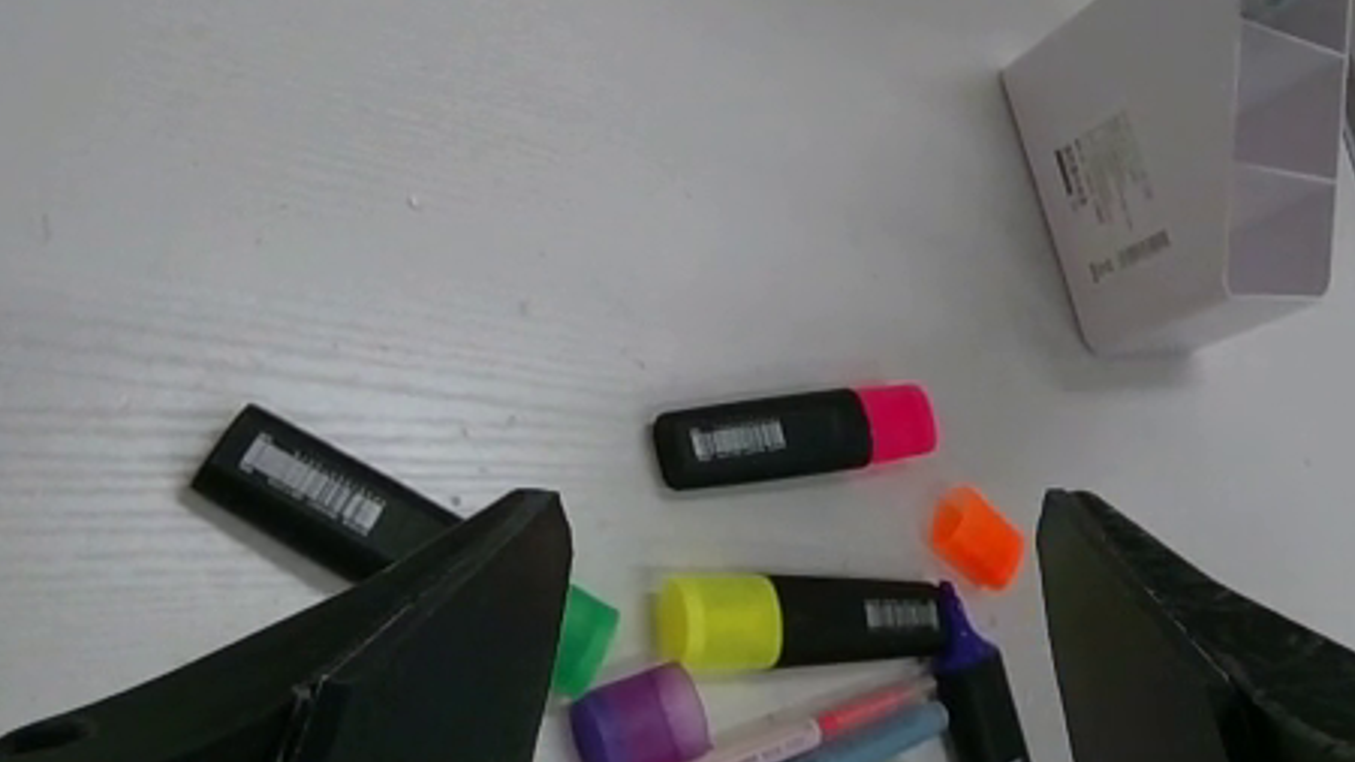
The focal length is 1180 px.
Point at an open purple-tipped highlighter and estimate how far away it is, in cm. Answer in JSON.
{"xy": [995, 745], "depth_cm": 37.9}
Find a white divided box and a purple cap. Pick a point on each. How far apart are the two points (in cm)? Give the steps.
White divided box: pixel (1199, 128), depth ≈ 45.7 cm
Purple cap: pixel (639, 724), depth ≈ 30.1 cm
Gap across the image ≈ 26.7 cm
Depth gap = 45.7 − 30.1 = 15.6 cm
Distance = √(gap across the image² + depth gap²) = √(26.7² + 15.6²) = 30.9 cm
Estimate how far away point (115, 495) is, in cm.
25.4
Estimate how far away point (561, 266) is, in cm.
34.9
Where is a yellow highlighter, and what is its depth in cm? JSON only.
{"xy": [808, 618], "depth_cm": 34.5}
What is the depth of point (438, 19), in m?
0.350
